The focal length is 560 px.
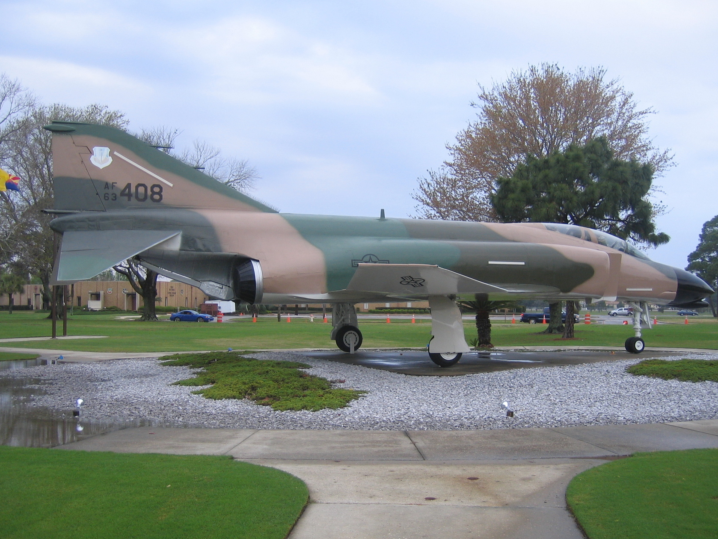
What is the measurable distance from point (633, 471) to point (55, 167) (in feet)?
36.7

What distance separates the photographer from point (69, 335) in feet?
82.7

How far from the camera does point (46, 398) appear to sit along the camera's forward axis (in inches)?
364

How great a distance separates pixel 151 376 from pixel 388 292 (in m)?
5.24

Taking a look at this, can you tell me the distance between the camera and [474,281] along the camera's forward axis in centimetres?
1220

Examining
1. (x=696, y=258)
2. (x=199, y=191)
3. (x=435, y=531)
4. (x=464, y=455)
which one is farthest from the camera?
(x=696, y=258)

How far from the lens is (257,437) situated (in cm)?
671

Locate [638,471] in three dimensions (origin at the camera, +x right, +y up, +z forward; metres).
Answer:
(2.54, -1.83, 5.04)

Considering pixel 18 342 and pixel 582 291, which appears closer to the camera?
pixel 582 291

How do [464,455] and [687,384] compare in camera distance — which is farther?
[687,384]

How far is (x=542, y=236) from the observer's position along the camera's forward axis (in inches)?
560

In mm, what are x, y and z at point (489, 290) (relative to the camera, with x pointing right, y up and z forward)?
(2890, -459, 12430)

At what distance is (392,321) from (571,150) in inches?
937

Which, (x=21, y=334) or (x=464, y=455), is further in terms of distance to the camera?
(x=21, y=334)

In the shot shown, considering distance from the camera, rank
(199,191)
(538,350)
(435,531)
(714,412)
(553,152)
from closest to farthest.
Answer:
(435,531), (714,412), (199,191), (538,350), (553,152)

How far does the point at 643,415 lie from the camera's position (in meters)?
7.93

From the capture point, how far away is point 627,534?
366 centimetres

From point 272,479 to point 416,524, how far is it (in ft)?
4.61

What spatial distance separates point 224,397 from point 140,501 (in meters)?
5.07

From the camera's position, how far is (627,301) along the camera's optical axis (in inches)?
606

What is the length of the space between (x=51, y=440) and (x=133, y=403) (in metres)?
2.44

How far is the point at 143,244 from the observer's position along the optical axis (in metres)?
10.9

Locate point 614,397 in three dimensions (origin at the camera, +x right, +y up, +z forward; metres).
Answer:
(4.20, -2.11, 9.16)
